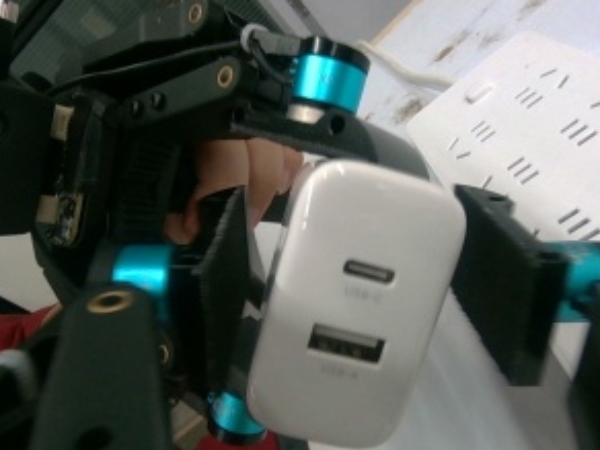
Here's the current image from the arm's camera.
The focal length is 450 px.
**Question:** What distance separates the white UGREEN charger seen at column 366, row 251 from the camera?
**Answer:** 3.2 in.

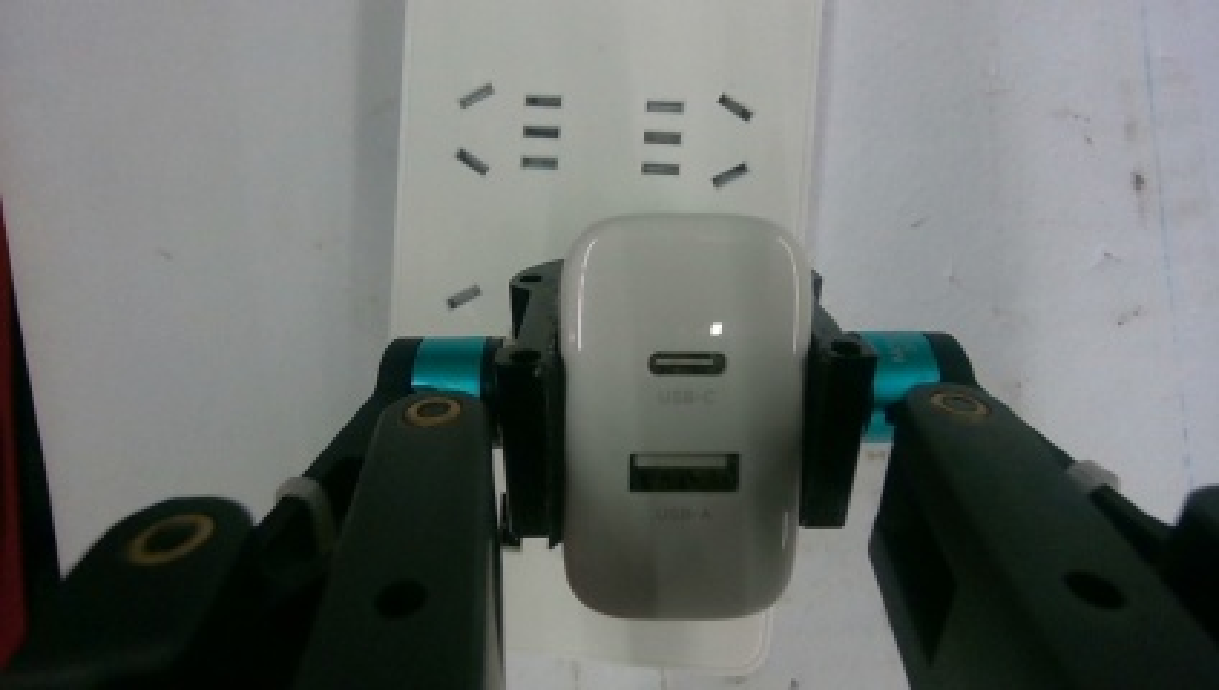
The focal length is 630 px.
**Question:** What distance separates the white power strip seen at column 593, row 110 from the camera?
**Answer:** 5.1 in.

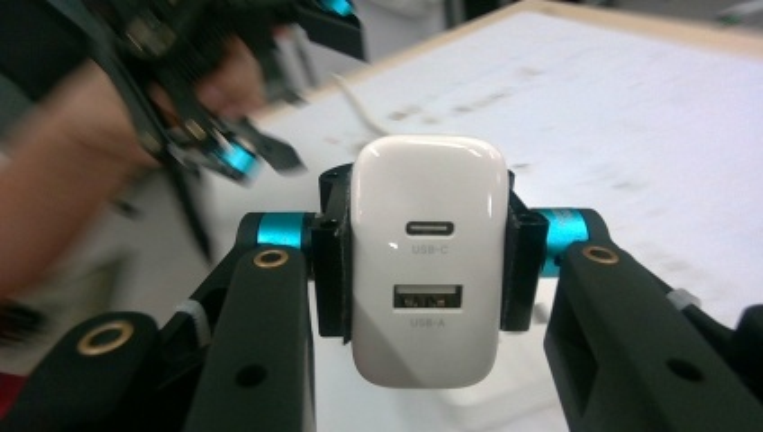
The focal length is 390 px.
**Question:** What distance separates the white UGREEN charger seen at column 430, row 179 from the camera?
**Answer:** 3.5 in.

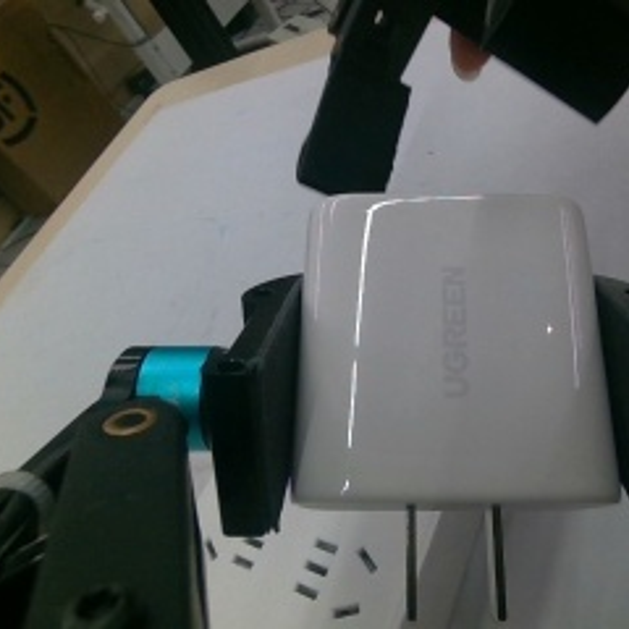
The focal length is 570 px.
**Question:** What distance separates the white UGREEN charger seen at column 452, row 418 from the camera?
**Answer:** 3.4 in.

